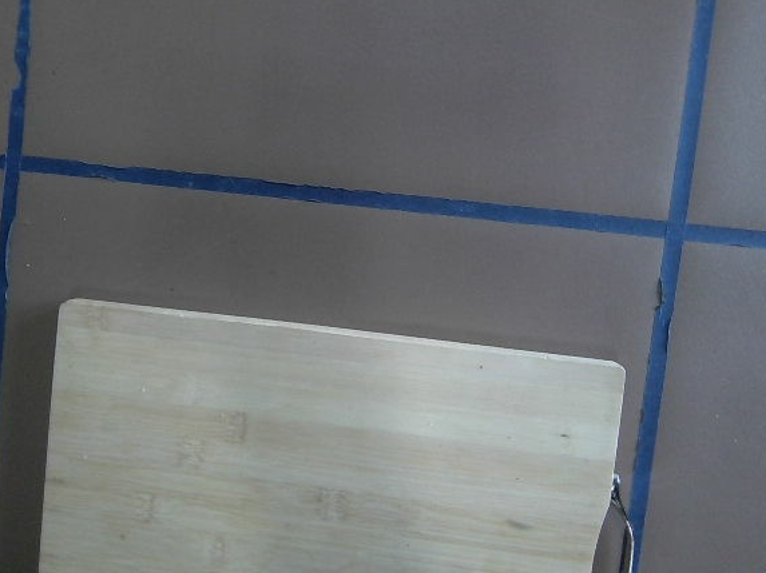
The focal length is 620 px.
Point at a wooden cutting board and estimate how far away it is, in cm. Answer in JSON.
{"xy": [235, 445], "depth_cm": 36.5}
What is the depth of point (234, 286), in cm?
37.8
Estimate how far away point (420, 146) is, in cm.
36.8
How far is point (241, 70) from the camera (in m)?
0.374
